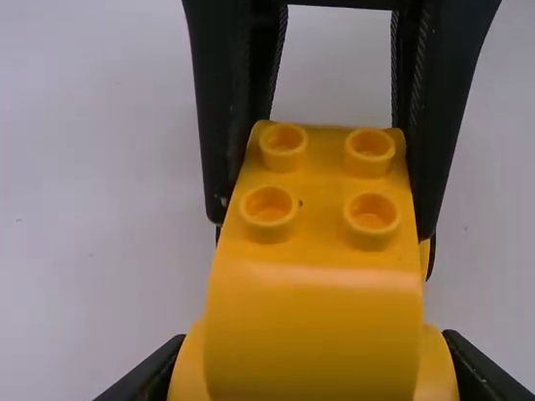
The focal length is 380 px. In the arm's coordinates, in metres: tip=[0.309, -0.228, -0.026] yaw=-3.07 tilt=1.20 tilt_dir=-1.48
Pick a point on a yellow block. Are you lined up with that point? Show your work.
Yellow block: pixel (314, 317)
Where the gripper would land if lowered vertically: (317, 353)
Error right in the picture ≈ 0.002 m
Error up in the picture ≈ -0.010 m (measured parallel to the ground, though from here the point appears above the landing spot)
Picture right, in the arm's axes = (cos(yaw), sin(yaw)) = (cos(-3.07), sin(-3.07)) = (-0.997, -0.072)
Picture up, in the arm's axes = (-sin(yaw), cos(yaw)) = (0.072, -0.997)
Move = error right × picture right + error up × picture up = 0.002 × (-0.997, -0.072) + (-0.010) × (0.072, -0.997) = (-0.003, 0.010) m
Goal = tip + move = (0.309, -0.228) + (-0.003, 0.010) = (0.306, -0.218) m
Distance to move = √((-0.003)² + 0.010²) = 0.010 m
Lined up (within 0.02 m)? 0.010 < 0.02, so yes
